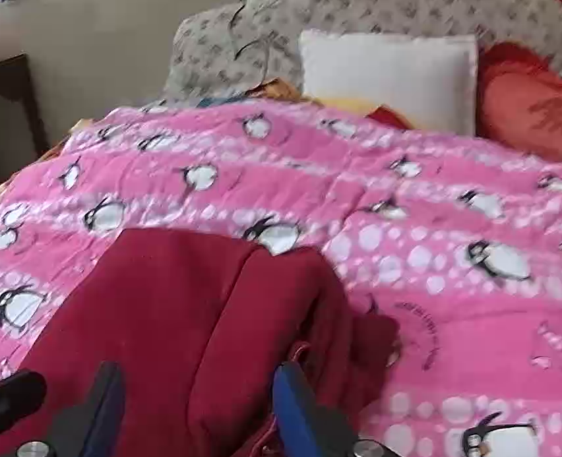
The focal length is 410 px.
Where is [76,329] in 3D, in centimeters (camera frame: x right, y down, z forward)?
(-11.6, 5.7, 20.7)

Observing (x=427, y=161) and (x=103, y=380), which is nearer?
(x=103, y=380)

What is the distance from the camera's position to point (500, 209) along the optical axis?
0.374 metres

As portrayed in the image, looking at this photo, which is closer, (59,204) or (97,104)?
(59,204)

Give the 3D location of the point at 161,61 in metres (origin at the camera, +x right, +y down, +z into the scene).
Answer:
(-0.408, -0.621, 1.361)

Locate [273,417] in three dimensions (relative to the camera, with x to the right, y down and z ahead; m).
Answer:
(-0.001, 0.080, 0.162)

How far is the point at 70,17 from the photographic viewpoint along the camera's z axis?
4.427 feet

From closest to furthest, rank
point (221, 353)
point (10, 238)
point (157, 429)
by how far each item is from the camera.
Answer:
point (157, 429)
point (221, 353)
point (10, 238)

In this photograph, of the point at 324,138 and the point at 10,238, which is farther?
the point at 324,138

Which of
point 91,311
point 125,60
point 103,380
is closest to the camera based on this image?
point 103,380

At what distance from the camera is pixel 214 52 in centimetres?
98.6

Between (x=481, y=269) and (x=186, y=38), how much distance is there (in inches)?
39.10

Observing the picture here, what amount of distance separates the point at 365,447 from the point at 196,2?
4.645 feet

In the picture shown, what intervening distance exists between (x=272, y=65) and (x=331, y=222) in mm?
725

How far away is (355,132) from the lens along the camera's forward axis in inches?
20.91

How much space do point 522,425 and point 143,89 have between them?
155.9 cm

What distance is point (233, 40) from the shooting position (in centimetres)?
97.0

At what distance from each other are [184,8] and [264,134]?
3.349ft

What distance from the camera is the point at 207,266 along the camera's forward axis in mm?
251

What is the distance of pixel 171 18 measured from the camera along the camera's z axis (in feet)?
4.133

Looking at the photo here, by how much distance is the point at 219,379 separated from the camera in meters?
0.178

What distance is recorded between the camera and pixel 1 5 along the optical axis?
1374 mm

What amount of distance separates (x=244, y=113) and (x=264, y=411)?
419 millimetres
